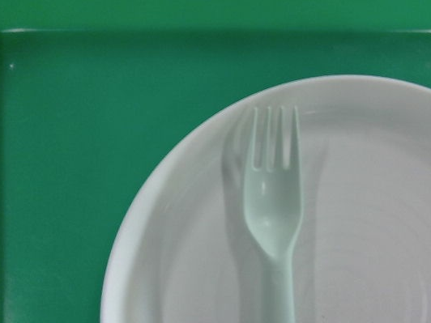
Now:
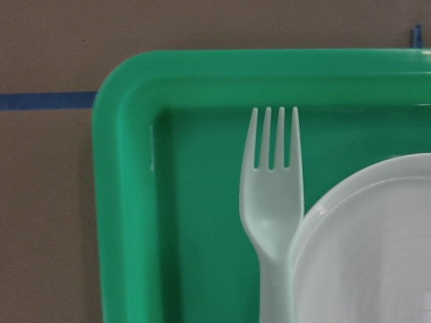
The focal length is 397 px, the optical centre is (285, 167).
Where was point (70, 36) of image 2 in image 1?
out of view
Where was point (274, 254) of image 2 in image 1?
moved
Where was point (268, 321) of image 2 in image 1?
moved
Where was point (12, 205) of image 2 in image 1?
out of view
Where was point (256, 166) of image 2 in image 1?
moved
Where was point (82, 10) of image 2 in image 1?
out of view
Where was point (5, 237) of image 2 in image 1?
out of view
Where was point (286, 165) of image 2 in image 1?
moved
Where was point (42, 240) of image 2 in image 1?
out of view
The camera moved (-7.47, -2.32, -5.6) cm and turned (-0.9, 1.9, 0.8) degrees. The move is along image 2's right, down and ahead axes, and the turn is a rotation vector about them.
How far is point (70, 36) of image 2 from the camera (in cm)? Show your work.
Match in image 1: out of view, so can't triangulate
Depth by eye: about 23.2 cm
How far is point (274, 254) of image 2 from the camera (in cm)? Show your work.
Match in image 1: it moved, so can't triangulate
Depth by eye: about 15.0 cm
